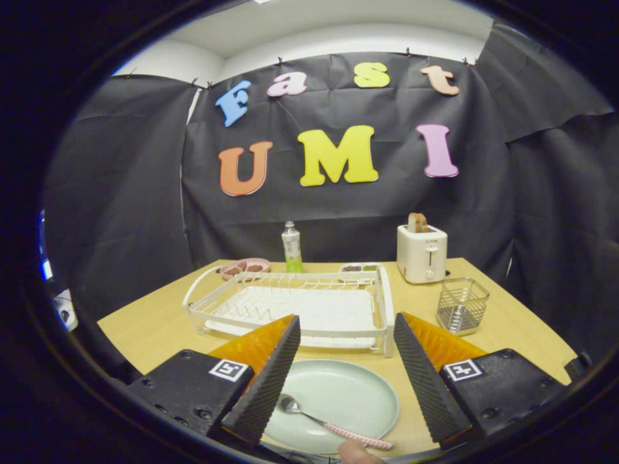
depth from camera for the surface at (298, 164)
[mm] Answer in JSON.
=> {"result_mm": 918}
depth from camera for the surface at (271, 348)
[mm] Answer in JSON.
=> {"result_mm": 99}
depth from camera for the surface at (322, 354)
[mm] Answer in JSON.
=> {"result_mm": 295}
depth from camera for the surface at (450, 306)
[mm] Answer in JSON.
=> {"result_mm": 300}
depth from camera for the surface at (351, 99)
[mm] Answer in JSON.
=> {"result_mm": 816}
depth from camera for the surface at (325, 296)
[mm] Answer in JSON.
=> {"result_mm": 506}
